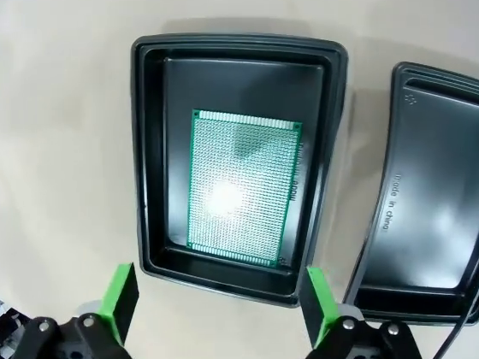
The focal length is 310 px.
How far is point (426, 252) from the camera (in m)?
0.204
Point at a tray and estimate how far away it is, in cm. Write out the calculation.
Pixel: (284, 78)
Edges: (135, 156), (326, 174)
Size in the image = √((326 - 135)² + (174 - 156)²) = 192 px
True size ≈ 13.2 cm
Depth = focal length × true size / size in the image = 310 × 13.2 / 192 = 21.3 cm
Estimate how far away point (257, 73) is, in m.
0.200
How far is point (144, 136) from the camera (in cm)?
21.2
